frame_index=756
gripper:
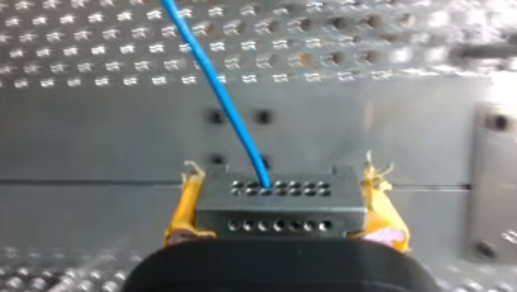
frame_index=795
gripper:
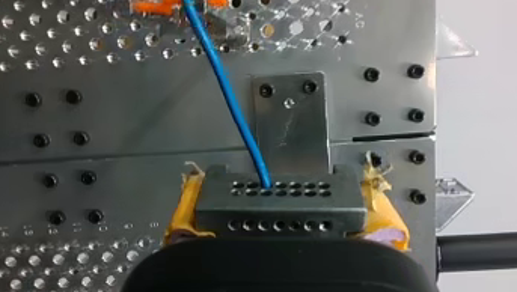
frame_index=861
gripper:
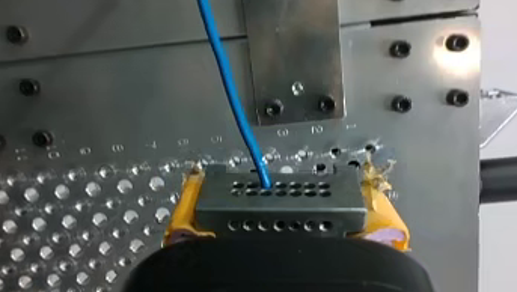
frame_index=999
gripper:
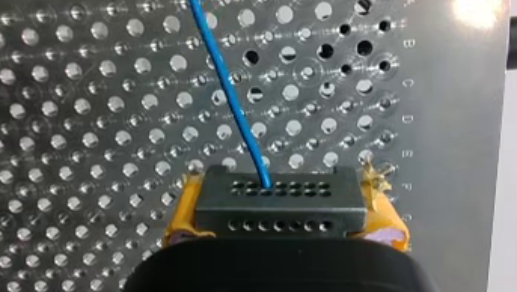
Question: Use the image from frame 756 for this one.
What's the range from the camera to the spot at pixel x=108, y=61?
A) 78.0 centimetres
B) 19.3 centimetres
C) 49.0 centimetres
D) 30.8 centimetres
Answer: D) 30.8 centimetres

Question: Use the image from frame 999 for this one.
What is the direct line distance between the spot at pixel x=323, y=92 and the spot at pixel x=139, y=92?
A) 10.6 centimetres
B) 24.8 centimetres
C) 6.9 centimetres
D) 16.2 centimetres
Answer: A) 10.6 centimetres

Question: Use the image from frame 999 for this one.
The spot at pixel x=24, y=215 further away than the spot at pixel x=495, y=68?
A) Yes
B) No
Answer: A) Yes

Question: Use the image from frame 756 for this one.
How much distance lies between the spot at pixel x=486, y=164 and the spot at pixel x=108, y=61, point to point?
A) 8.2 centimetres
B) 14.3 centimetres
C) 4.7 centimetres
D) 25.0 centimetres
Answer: D) 25.0 centimetres

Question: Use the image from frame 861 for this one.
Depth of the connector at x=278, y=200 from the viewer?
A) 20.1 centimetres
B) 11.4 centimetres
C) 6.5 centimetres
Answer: B) 11.4 centimetres

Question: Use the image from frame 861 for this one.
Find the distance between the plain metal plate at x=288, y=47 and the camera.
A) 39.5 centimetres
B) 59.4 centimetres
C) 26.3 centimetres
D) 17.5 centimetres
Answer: C) 26.3 centimetres

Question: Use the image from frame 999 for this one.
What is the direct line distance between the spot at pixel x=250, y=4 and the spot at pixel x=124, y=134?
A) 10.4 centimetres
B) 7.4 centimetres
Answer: A) 10.4 centimetres

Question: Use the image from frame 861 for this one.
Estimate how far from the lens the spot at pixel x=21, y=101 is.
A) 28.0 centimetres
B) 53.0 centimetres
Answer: A) 28.0 centimetres

